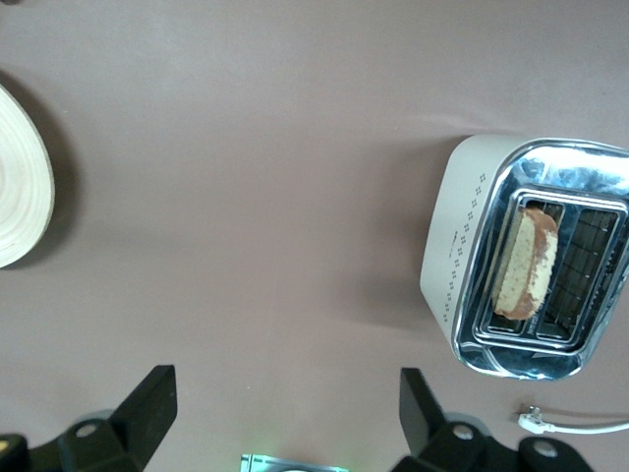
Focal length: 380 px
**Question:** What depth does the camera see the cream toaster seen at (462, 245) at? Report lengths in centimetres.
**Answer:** It's about 40.0 cm away.

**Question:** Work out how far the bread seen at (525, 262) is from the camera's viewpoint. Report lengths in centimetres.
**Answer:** Looks like 35.2 cm.

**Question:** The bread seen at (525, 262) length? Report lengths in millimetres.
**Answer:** I make the bread seen at (525, 262) about 109 mm.

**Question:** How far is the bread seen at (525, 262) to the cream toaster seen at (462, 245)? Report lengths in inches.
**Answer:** Looks like 2.5 in.

